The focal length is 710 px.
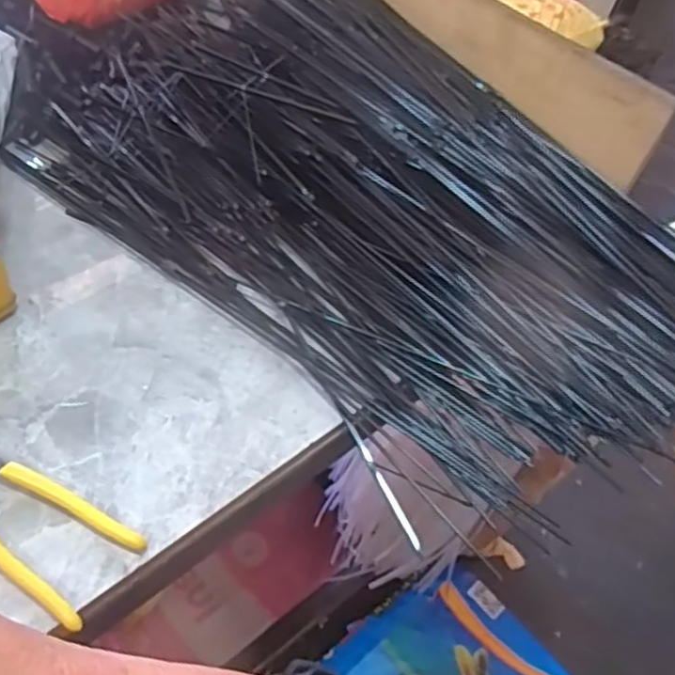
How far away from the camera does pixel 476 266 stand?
58.4 centimetres

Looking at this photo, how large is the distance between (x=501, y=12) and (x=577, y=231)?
212 millimetres

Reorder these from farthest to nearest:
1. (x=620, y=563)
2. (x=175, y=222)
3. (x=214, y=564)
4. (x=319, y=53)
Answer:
1. (x=620, y=563)
2. (x=214, y=564)
3. (x=319, y=53)
4. (x=175, y=222)

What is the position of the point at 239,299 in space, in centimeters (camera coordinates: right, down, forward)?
(-8.1, -3.1, 57.2)

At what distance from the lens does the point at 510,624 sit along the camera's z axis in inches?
49.21

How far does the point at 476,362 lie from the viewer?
0.562 metres

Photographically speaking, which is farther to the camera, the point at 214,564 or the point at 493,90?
the point at 214,564

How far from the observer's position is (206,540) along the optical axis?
465 millimetres

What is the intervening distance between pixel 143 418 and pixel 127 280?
13.5 centimetres

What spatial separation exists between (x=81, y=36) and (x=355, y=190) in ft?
1.111

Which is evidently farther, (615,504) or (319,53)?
(615,504)

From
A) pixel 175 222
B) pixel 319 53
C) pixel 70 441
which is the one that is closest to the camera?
pixel 70 441

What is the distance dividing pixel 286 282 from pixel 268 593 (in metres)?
0.784

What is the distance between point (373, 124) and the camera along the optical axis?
2.085 ft

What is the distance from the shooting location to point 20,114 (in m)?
0.663

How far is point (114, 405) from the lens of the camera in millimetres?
487

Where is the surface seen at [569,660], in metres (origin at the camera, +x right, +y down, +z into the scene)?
(0.400, 0.567, 1.296)

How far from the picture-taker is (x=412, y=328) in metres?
0.578

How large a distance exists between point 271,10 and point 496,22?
20.6 cm

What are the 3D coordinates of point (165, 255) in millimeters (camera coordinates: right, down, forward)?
(-145, -69, 584)

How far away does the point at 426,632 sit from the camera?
3.975 ft

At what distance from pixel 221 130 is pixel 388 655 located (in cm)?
89.3

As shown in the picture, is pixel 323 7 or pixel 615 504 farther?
pixel 615 504
